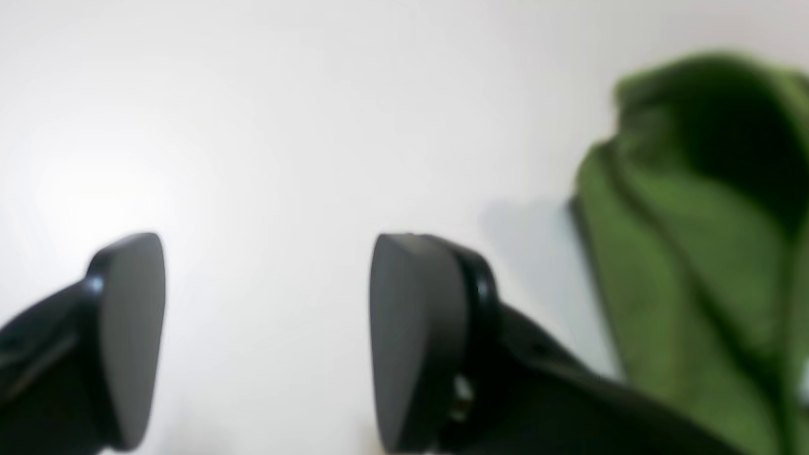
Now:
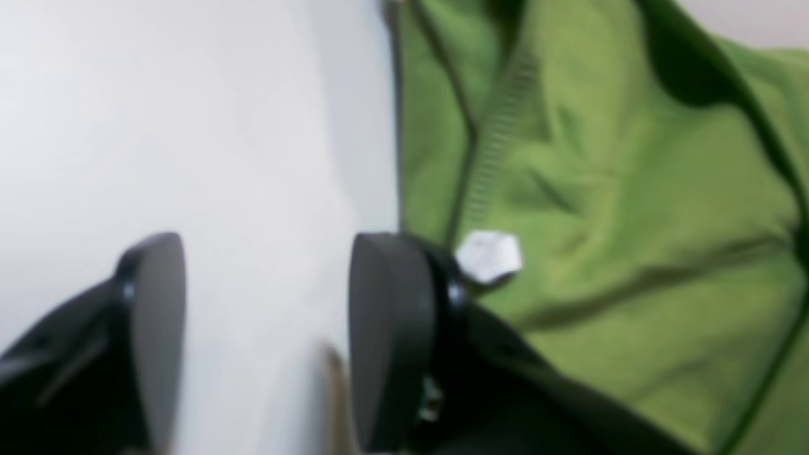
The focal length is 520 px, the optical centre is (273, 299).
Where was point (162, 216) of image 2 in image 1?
hidden
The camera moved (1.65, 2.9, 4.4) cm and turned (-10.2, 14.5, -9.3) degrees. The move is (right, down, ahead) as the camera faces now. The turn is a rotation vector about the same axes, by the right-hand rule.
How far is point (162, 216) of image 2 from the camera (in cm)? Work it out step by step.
In image 1: hidden, so can't triangulate
Estimated depth: about 13.2 cm
